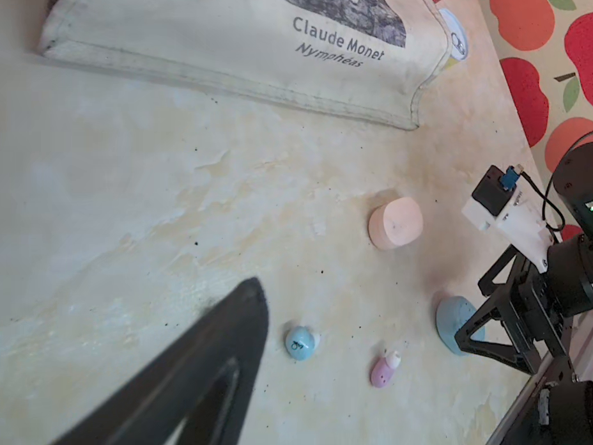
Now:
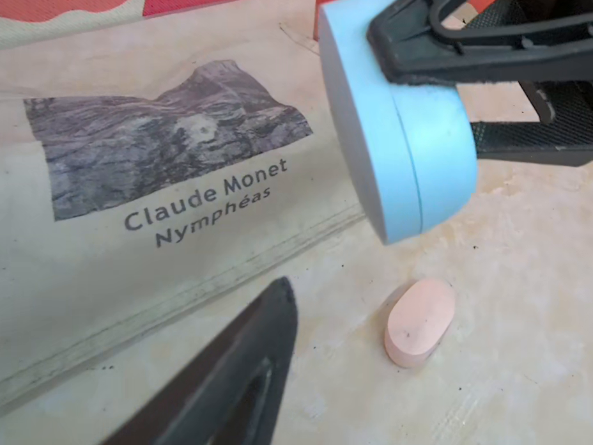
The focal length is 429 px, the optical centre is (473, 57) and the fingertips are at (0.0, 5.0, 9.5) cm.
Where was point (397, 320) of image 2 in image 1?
[390, 212]
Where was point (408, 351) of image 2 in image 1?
[389, 237]
